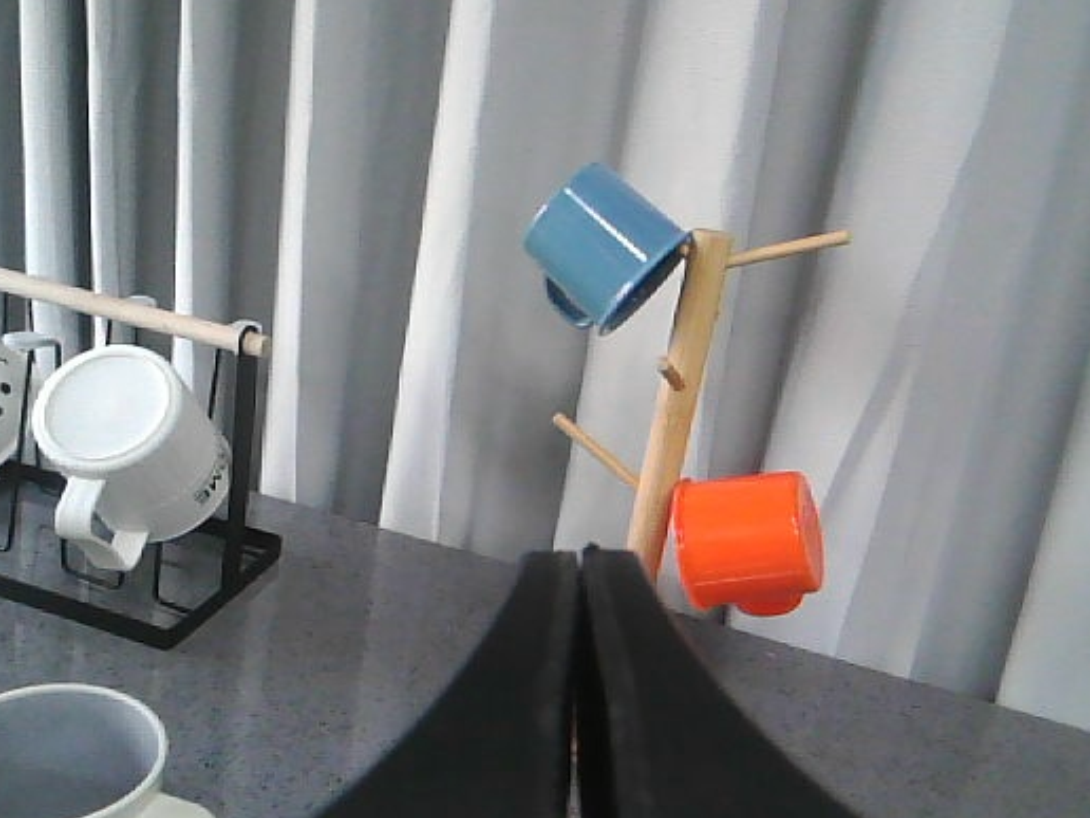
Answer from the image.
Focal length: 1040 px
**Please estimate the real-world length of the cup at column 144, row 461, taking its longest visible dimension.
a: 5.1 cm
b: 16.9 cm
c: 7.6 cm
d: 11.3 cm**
d

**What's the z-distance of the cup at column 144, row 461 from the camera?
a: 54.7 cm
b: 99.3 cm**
a

